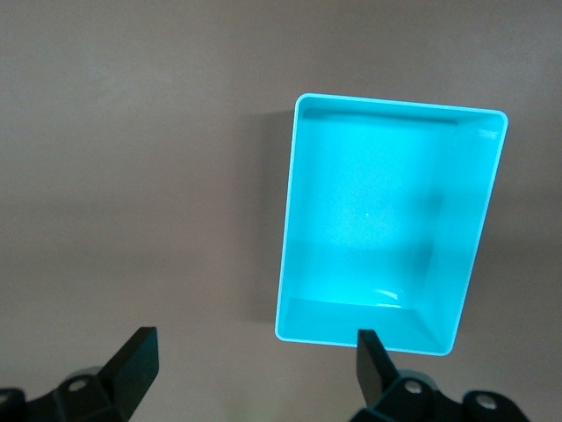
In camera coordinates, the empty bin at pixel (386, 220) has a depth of 18.6 inches.
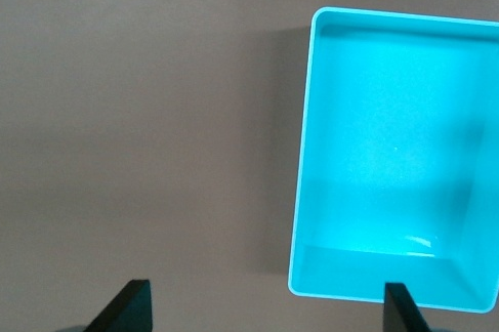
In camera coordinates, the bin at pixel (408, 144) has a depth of 18.5 inches.
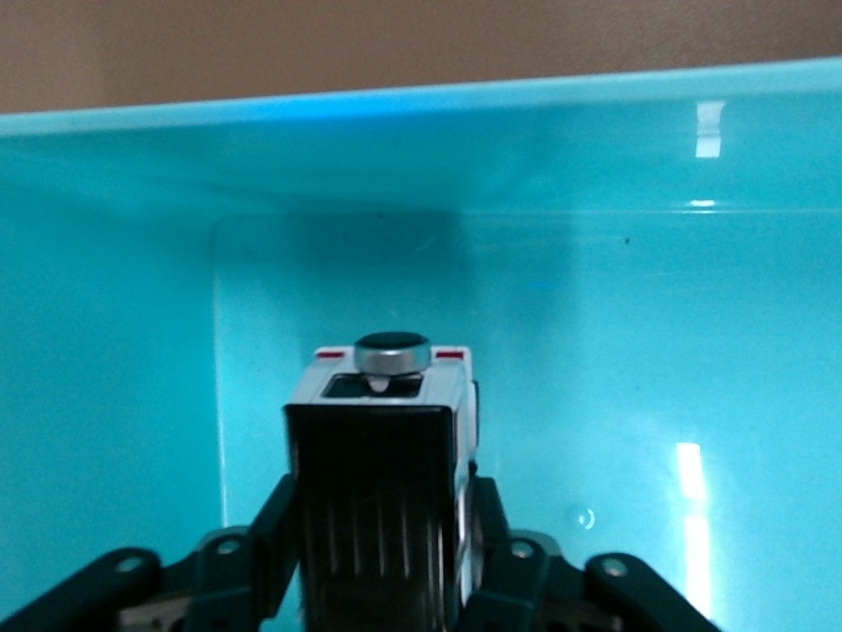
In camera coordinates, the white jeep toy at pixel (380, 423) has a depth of 4.8 inches.
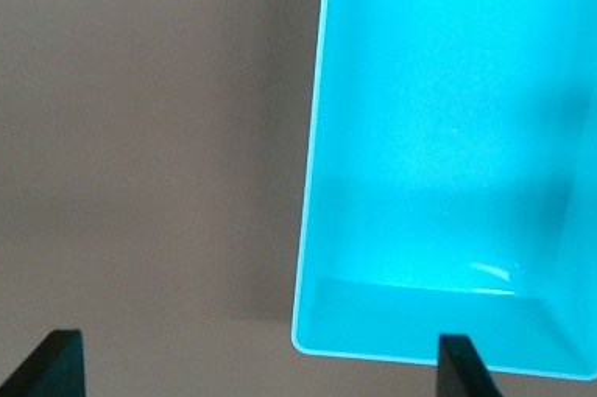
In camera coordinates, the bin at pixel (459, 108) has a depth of 17.9 inches.
